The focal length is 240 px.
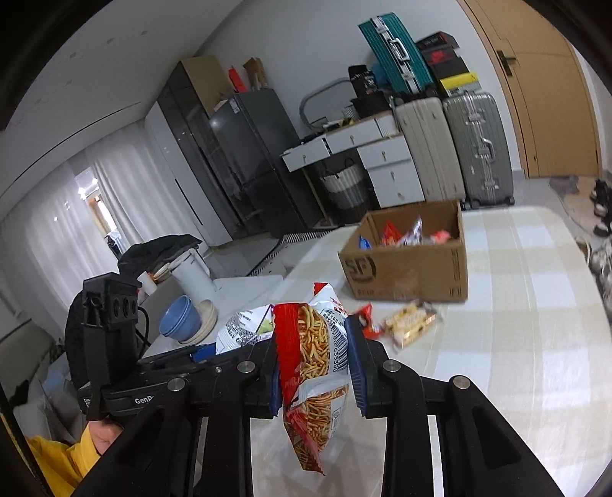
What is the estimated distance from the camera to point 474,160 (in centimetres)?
119.0

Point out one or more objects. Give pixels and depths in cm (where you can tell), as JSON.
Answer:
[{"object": "table", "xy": [516, 325]}, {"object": "fried-noodle snack bag", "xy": [312, 367], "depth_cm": 9.1}, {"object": "box", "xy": [409, 263], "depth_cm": 34.2}]

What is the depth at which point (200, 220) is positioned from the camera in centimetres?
339.7

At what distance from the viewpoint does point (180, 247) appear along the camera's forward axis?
177.9 cm

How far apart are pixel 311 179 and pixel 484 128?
62.88 inches

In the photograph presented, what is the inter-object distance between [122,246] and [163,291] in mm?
2642

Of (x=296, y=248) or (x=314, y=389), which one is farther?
(x=296, y=248)

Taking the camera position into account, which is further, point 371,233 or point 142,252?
point 142,252

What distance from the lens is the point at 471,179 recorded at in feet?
4.240

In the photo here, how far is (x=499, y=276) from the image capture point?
32.8 centimetres

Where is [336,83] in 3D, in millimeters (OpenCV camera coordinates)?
(182, -1652, 1676)

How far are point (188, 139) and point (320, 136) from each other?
1946mm

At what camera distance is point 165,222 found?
3191 millimetres

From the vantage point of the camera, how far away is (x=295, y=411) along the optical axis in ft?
0.285

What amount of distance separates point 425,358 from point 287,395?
27.8cm

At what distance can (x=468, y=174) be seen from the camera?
4.222 feet

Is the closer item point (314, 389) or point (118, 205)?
point (314, 389)

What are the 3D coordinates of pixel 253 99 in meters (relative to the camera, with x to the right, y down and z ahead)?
(-0.611, -1.603, 1.817)
